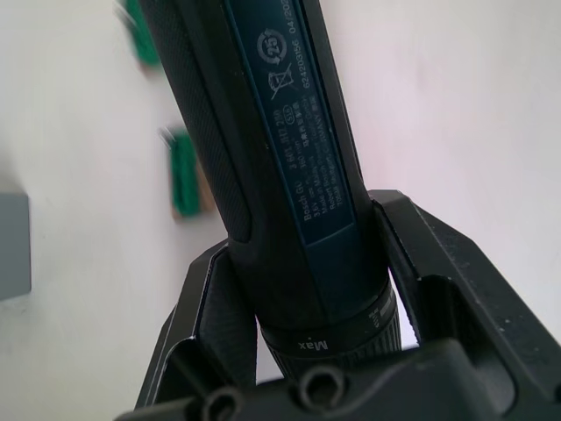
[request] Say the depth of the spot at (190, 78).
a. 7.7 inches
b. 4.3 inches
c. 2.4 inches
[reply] c. 2.4 inches
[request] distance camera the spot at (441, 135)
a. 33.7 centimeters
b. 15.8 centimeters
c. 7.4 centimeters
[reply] b. 15.8 centimeters
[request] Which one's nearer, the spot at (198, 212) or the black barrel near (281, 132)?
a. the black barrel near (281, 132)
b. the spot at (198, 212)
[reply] a. the black barrel near (281, 132)
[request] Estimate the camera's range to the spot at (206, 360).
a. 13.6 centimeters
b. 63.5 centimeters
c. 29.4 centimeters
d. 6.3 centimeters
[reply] d. 6.3 centimeters
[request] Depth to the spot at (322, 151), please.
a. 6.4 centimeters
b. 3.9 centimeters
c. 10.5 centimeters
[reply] a. 6.4 centimeters
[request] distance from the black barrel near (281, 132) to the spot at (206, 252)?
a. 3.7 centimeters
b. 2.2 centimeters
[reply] a. 3.7 centimeters
